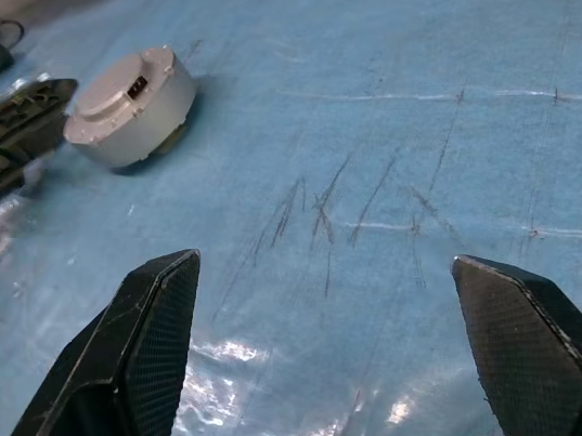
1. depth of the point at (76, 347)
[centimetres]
7 cm
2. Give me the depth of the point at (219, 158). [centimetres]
24 cm
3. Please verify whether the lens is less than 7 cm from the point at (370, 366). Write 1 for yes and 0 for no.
0
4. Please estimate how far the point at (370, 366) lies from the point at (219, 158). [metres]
0.15 m
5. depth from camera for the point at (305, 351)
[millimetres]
149 mm
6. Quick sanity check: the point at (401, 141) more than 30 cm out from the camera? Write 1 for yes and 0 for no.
0
